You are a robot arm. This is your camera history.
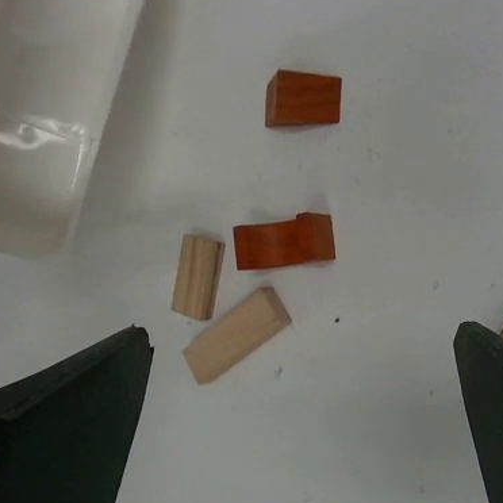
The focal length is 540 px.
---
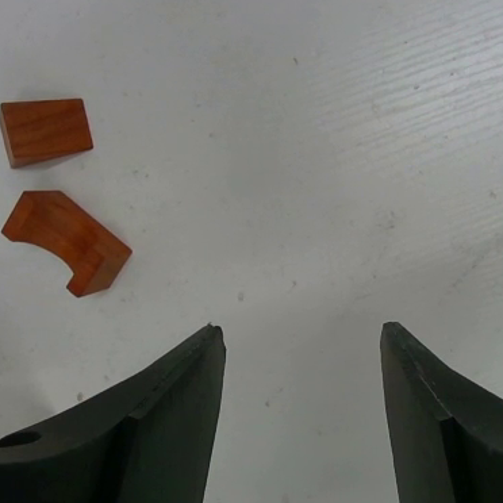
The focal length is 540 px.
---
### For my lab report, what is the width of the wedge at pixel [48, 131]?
44 millimeters.

